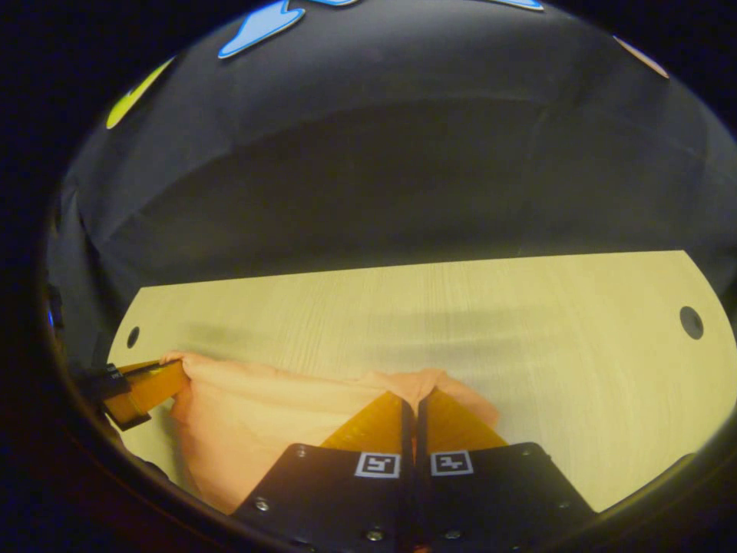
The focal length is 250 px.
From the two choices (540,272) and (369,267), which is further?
(369,267)

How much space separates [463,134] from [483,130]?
19 mm

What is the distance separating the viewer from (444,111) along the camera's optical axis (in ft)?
0.519

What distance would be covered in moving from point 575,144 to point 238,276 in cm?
47.0

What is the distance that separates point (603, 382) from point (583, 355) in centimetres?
3.5

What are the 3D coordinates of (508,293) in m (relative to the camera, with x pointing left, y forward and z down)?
(-0.135, 0.210, 0.018)

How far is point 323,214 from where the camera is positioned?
0.254 metres

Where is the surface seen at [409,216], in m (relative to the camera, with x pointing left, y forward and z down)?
(-0.040, 0.242, -0.070)

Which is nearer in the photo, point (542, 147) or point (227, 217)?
point (542, 147)

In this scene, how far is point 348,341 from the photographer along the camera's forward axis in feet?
0.694

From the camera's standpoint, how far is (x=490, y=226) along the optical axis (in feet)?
0.762

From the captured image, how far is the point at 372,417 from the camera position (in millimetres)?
105

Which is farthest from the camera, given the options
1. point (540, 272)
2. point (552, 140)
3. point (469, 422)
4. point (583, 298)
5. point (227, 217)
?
point (227, 217)

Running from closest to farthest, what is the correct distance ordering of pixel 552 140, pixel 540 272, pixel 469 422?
pixel 469 422 < pixel 552 140 < pixel 540 272

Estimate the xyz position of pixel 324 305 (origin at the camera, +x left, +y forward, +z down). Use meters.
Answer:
(0.047, 0.253, 0.034)

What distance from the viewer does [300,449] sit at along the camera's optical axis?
0.221 ft

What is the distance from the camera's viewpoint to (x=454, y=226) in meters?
0.242

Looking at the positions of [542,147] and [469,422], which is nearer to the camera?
[469,422]

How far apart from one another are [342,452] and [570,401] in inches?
6.54

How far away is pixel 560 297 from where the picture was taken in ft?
0.612

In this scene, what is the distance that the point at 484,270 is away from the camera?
24.1 centimetres

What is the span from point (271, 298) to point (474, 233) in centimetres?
24.7

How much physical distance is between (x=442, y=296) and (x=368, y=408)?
14.6 cm
